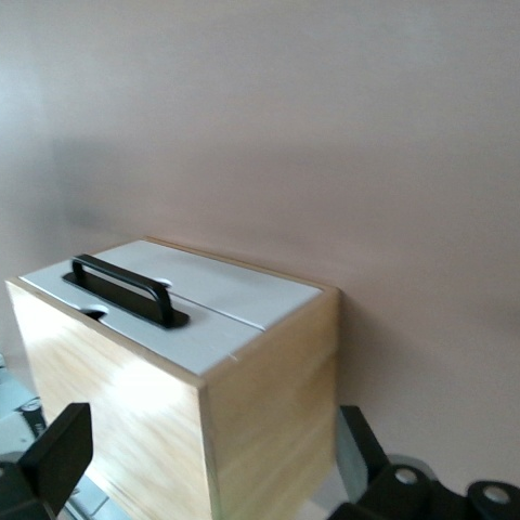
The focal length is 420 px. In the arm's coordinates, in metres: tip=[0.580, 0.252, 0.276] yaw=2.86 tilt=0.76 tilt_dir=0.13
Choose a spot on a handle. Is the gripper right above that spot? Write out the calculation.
Handle: pixel (122, 288)
Spot straight below the gripper: (442, 236)
Error right in the picture ≈ -0.257 m
Error up in the picture ≈ -0.072 m
Picture right, in the arm's axes = (cos(yaw), sin(yaw)) = (cos(2.86), sin(2.86)) = (-0.961, 0.278)
Picture up, in the arm's axes = (-sin(yaw), cos(yaw)) = (-0.278, -0.961)
Move = error right · picture right + error up · picture up = -0.257 · (-0.961, 0.278) + (-0.072) · (-0.278, -0.961) = (0.267, -0.002) m
Target = tip + move = (0.580, 0.252) + (0.267, -0.002) = (0.847, 0.250) m
Length of the move = √(0.267² + (-0.002)²) = 0.267 m
Lined up (within 0.02 m)? 0.267 ≥ 0.02, so no
